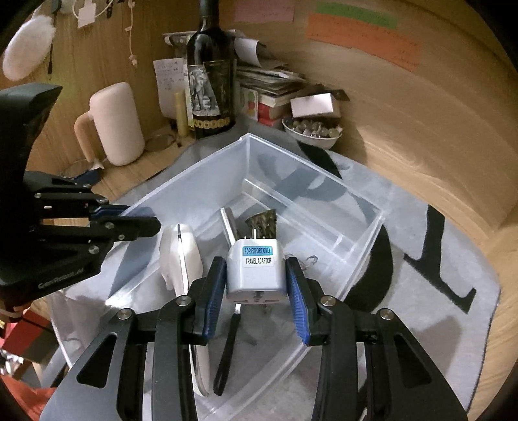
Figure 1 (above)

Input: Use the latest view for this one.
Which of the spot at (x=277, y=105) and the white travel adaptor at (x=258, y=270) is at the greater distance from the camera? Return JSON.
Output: {"answer": "spot at (x=277, y=105)"}
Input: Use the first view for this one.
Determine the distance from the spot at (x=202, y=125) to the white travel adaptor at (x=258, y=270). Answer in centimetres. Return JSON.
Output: {"answer_cm": 27.5}
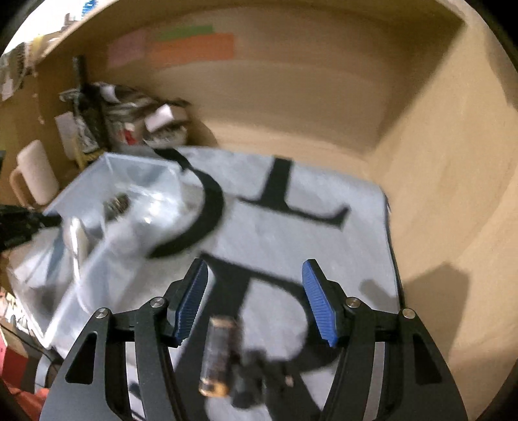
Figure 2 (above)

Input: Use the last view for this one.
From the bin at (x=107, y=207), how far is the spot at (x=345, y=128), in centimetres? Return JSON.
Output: {"answer_cm": 46.6}
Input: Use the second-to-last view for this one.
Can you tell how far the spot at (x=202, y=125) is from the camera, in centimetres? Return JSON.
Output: {"answer_cm": 29.5}
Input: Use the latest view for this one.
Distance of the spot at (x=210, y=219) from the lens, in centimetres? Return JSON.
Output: {"answer_cm": 27.6}
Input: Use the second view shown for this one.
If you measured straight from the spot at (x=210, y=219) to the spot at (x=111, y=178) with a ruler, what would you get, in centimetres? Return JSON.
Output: {"answer_cm": 20.4}
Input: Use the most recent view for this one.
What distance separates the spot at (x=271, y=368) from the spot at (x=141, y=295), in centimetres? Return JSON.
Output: {"answer_cm": 15.7}
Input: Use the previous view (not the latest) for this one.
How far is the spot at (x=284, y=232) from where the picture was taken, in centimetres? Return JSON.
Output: {"answer_cm": 21.9}
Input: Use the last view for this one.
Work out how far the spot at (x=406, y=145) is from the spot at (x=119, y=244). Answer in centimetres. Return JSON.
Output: {"answer_cm": 42.9}
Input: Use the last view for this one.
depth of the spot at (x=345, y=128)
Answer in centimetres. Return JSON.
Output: {"answer_cm": 35.7}
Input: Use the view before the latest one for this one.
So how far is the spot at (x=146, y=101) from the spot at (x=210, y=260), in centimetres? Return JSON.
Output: {"answer_cm": 38.2}
